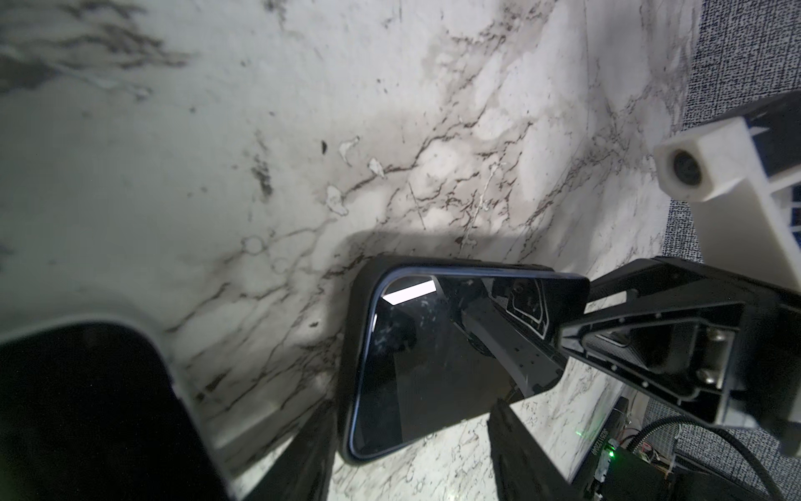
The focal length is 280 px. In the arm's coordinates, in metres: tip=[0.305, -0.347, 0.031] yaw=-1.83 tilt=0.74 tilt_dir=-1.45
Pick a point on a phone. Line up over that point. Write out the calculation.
Phone: at (452, 326)
Where the gripper would land: (391, 402)
Error right in the image ≈ 0.028 m
Error up in the image ≈ 0.021 m
Image right, in the arm's axes = (cos(yaw), sin(yaw)) = (cos(-1.83), sin(-1.83)) = (-0.256, -0.967)
Image up, in the arm's axes = (-sin(yaw), cos(yaw)) = (0.967, -0.256)
Move = error right · image right + error up · image up = 0.028 · (-0.256, -0.967) + 0.021 · (0.967, -0.256) = (0.013, -0.032) m
New position = tip + move = (0.305, -0.347) + (0.013, -0.032) = (0.318, -0.379) m
Distance to move = √(0.013² + (-0.032)²) = 0.035 m
Lined up already (within 0.02 m)? 0.035 ≥ 0.02, so no
